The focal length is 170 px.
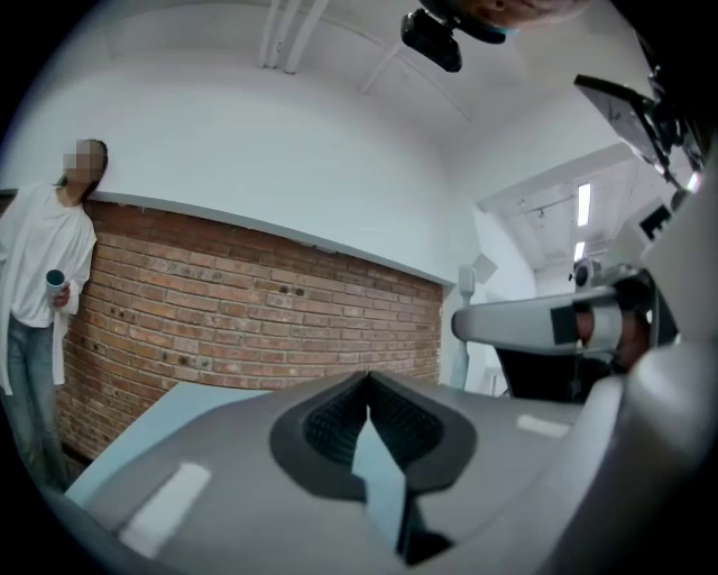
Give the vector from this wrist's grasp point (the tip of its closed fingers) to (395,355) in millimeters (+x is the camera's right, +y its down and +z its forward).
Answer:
(186, 343, 814)

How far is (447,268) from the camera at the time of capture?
110.8cm

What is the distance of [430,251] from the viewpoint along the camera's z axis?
1032 millimetres

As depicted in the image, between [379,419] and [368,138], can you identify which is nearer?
[379,419]

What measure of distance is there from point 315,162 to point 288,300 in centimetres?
66.8

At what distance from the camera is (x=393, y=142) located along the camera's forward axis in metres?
1.05

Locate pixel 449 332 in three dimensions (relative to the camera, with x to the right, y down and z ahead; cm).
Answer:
(63.4, 33.6, 112.4)

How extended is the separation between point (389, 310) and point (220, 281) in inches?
32.94

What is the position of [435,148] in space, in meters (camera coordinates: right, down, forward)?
(0.815, -1.518, 1.471)

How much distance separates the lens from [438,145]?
1541mm

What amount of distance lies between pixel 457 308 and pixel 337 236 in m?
0.97

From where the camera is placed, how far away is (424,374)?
1021 millimetres

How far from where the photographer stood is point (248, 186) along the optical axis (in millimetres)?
535

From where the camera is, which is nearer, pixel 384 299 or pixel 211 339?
pixel 211 339

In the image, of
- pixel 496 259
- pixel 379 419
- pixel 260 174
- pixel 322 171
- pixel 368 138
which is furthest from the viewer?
pixel 496 259

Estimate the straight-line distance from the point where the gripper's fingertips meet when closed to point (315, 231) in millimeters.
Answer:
645

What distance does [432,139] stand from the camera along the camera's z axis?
1.50 m

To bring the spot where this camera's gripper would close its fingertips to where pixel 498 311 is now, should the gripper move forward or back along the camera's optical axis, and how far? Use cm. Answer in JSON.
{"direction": "back", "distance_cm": 2.7}

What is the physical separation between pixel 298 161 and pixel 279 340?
0.81 metres

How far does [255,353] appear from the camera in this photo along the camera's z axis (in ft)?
1.91

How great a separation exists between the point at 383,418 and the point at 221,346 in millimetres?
717

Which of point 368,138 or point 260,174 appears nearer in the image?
point 260,174

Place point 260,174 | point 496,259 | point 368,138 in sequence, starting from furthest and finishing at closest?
point 496,259, point 368,138, point 260,174

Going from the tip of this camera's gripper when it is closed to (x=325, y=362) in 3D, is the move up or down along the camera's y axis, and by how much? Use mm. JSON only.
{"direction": "down", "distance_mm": 290}

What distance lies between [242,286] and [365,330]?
59.9cm

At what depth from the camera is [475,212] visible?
3.641 ft

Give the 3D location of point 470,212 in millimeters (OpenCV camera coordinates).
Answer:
(839, -570, 1115)
